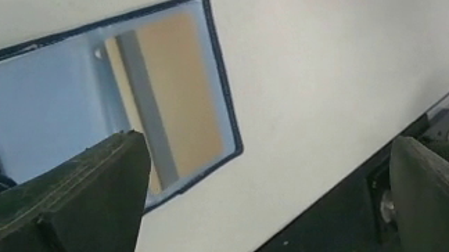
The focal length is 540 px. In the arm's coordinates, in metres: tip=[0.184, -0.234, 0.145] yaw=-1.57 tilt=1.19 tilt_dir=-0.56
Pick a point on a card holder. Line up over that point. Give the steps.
Card holder: pixel (21, 108)
Spot straight below the gripper: (33, 122)
Gap right in the image: about -0.006 m
Gap up in the image: about 0.006 m
Image right, in the arm's axes = (cos(yaw), sin(yaw)) = (cos(-1.57), sin(-1.57)) = (0.001, -1.000)
Image up, in the arm's axes = (-sin(yaw), cos(yaw)) = (1.000, 0.001)
Move = gap right * image right + gap up * image up = -0.006 * (0.001, -1.000) + 0.006 * (1.000, 0.001) = (0.006, 0.006) m
Target = tip + move = (0.184, -0.234) + (0.006, 0.006) = (0.190, -0.228) m
Distance to move = sqrt(0.006^2 + 0.006^2) = 0.008 m
Lined up before the move (within 0.02 m)? 0.008 < 0.02, so yes
